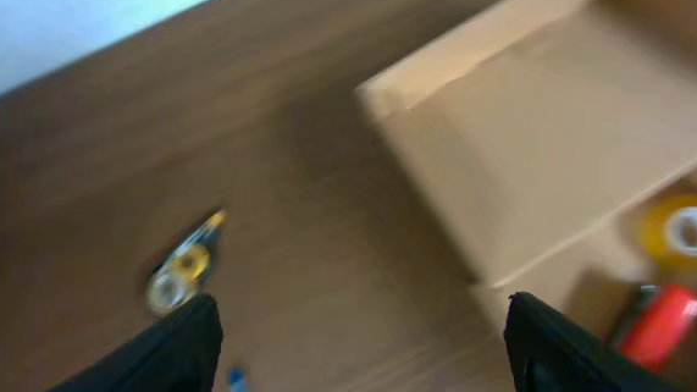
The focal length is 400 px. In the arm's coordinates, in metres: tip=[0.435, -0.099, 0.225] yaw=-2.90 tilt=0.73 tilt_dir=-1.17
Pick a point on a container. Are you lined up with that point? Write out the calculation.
Container: pixel (527, 161)
Spot straight below the gripper: (407, 290)
Gap right in the picture ~ 0.079 m
Gap up in the picture ~ 0.077 m
Picture right, in the arm's axes = (cos(yaw), sin(yaw)) = (cos(-2.90), sin(-2.90)) = (-0.971, -0.239)
Picture up, in the arm's axes = (-sin(yaw), cos(yaw)) = (0.239, -0.971)
Move = gap right * picture right + gap up * picture up = 0.079 * (-0.971, -0.239) + 0.077 * (0.239, -0.971) = (-0.058, -0.094) m
Goal = tip + move = (0.435, -0.099) + (-0.058, -0.094) = (0.377, -0.193) m
Distance to move = sqrt((-0.058)**2 + (-0.094)**2) = 0.110 m
Lined up (within 0.02 m)? 0.110 >= 0.02, so no
